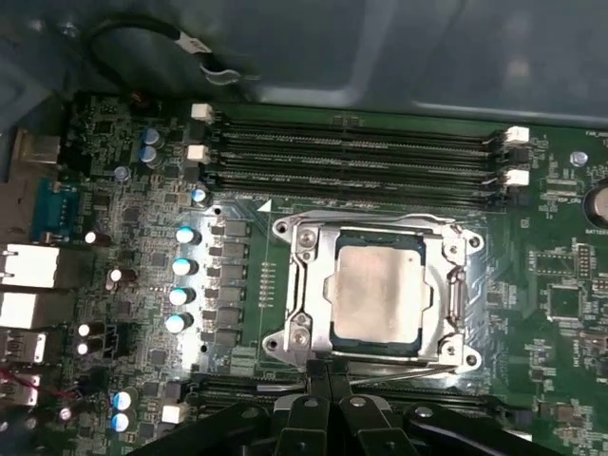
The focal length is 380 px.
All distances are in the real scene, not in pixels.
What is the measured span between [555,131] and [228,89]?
0.547 feet

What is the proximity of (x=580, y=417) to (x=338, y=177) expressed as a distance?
161 millimetres

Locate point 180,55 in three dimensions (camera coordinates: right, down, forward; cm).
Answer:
(-5.1, -7.4, 15.7)

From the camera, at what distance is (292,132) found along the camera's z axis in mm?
188

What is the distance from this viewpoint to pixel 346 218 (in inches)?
7.20

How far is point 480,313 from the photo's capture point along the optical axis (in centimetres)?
18.0

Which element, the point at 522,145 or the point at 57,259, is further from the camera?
the point at 522,145

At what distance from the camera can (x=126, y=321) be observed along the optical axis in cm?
17.9

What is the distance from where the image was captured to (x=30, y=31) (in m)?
0.13

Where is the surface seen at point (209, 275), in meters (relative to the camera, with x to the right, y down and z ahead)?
(-0.044, 0.020, 0.180)

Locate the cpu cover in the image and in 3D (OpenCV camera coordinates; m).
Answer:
(306, 284), at (0.002, 0.024, 0.177)

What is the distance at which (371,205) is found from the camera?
0.606ft

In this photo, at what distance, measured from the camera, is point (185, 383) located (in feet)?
0.53

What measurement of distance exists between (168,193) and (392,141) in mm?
114

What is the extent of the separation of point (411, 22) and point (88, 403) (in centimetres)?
21.0

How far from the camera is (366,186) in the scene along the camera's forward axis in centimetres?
18.6

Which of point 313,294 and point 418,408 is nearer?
point 418,408

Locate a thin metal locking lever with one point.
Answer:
[403, 372]
